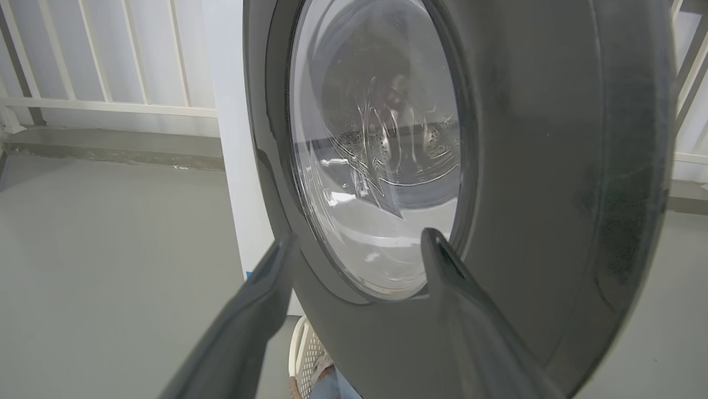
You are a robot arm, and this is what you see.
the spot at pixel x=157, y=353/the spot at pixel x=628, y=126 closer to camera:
the spot at pixel x=628, y=126
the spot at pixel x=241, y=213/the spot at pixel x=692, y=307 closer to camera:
the spot at pixel x=241, y=213
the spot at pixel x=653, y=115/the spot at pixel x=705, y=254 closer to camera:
the spot at pixel x=653, y=115
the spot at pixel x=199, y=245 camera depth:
88 cm
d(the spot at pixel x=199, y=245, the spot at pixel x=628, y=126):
95 cm
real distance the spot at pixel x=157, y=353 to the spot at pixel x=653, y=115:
75 cm
